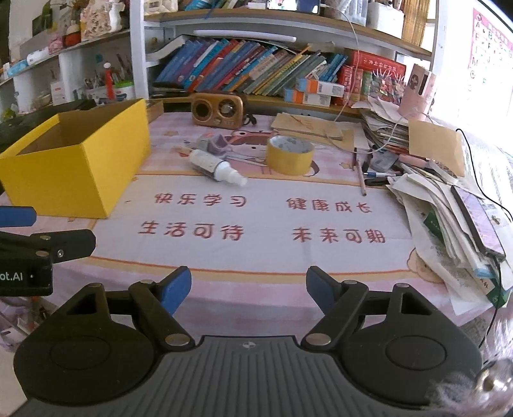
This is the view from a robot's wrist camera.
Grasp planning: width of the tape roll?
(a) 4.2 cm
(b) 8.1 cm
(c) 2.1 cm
b
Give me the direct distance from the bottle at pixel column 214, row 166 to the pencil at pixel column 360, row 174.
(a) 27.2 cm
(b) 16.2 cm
a
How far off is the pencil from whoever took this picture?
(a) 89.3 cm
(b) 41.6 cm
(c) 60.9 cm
b
